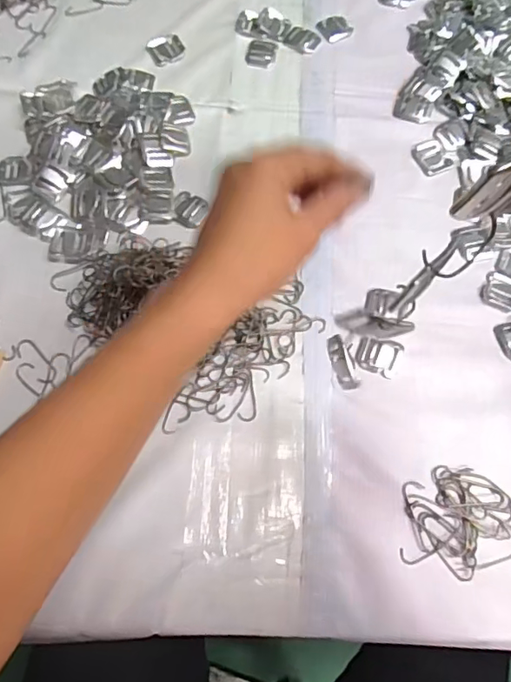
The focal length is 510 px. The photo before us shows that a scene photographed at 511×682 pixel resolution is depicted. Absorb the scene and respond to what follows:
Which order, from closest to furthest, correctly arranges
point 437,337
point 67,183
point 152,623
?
point 152,623 < point 437,337 < point 67,183

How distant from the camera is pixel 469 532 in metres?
0.363

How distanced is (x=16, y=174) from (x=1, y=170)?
1.6cm

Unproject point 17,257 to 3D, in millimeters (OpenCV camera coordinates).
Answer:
(-200, -70, 431)

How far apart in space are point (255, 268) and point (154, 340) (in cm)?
5.9

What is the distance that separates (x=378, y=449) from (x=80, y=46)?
50.3 cm

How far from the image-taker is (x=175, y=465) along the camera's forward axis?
1.233 ft

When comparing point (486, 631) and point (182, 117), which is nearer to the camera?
point (486, 631)

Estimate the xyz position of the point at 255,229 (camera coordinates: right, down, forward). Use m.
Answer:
(0.000, -0.053, 0.244)

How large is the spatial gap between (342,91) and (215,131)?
144mm

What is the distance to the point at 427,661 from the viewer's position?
16.42 inches

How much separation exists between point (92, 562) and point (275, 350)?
0.200 meters

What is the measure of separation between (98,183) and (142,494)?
0.273 m

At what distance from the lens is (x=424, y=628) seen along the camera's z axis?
0.342 m

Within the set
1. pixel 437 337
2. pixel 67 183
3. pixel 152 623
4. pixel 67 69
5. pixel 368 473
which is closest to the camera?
pixel 152 623

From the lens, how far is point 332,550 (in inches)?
14.19

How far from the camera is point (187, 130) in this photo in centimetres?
49.2

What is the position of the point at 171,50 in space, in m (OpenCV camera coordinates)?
(-0.088, -0.305, 0.538)

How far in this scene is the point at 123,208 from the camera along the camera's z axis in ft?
1.490

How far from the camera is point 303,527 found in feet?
1.198

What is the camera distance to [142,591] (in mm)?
342

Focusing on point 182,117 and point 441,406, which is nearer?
point 441,406
